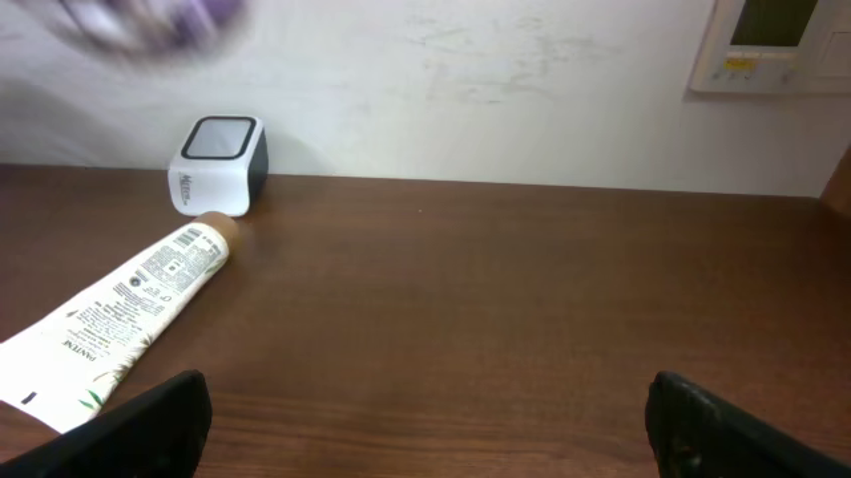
1. Check whether the white tube @ column 67, row 360 sits less than 40cm away from the jaw tips. True or false?
true
2. Is the tan cap @ column 217, row 219 sitting left or right of the fingertips? Tell me briefly.
Going by the photo, left.
3. Is the tan cap @ column 217, row 219 beyond where the jaws end up after a 68cm advance along their pointing direction? True or false?
false
